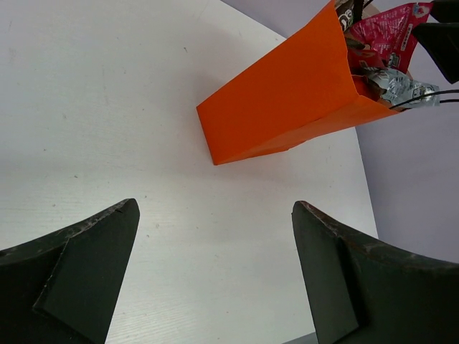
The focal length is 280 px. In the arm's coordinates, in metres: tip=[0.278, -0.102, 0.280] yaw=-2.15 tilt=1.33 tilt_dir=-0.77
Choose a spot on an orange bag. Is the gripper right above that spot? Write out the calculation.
Orange bag: pixel (298, 94)
Where the gripper would land: (89, 251)
Error right in the picture ~ 0.159 m
Error up in the picture ~ 0.178 m
Picture right, in the arm's axes = (cos(yaw), sin(yaw)) = (cos(-2.15), sin(-2.15)) = (-0.547, -0.837)
Picture up, in the arm's axes = (-sin(yaw), cos(yaw)) = (0.837, -0.547)
Move = error right * picture right + error up * picture up = 0.159 * (-0.547, -0.837) + 0.178 * (0.837, -0.547) = (0.062, -0.230) m
New position = tip + move = (0.278, -0.102) + (0.062, -0.230) = (0.340, -0.332) m
Distance to move = sqrt(0.062**2 + (-0.230)**2) = 0.238 m
Lined up (within 0.02 m)? 0.238 >= 0.02, so no
